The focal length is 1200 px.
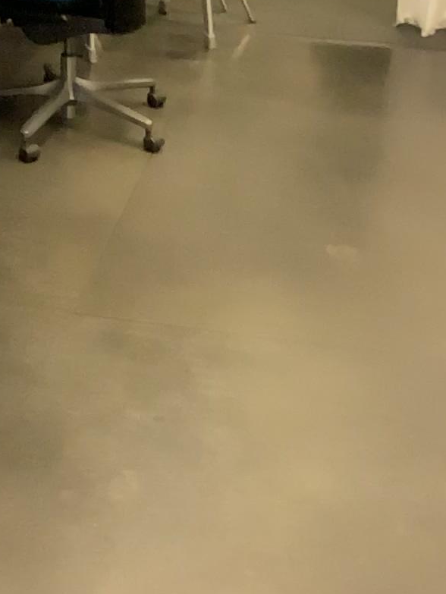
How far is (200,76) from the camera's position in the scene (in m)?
4.36

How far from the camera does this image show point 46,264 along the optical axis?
3048mm

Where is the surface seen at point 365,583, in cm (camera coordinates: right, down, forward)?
(25, 49, 211)

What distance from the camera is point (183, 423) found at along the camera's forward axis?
2.49 meters

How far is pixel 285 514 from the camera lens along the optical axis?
88.8 inches

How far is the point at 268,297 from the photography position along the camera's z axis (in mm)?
2966

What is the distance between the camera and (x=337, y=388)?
8.66ft

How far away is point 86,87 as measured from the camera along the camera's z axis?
13.7 ft

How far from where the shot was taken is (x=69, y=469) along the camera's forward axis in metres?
2.33

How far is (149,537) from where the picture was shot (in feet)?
7.14
